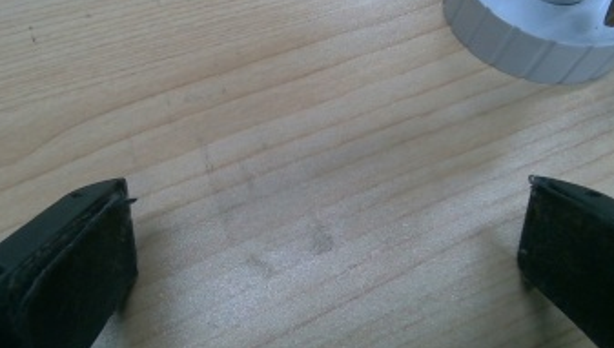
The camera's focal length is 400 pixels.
Q: Distance of the spot at pixel (365, 292) from the lens, in cm? A rough figure will do.
A: 9
Q: Depth to the spot at pixel (470, 133), please. In cm, please. A rough figure will do.
A: 11
Q: Could you check which is nearer to the camera, the spot at pixel (381, 113) or the spot at pixel (308, 330)?
A: spot at pixel (308, 330)
Q: How far is it from the spot at pixel (308, 330) over to the spot at pixel (470, 133), in cm? A rough figure will do.
A: 7
Q: The spot at pixel (489, 81) is less than 5cm from camera, true?
A: nope
Q: What depth would a depth sensor at the camera report for the spot at pixel (44, 168), in cm? A rough figure will do.
A: 10
Q: i need the depth for the spot at pixel (534, 121)
In cm, please. A rough figure will do.
A: 12
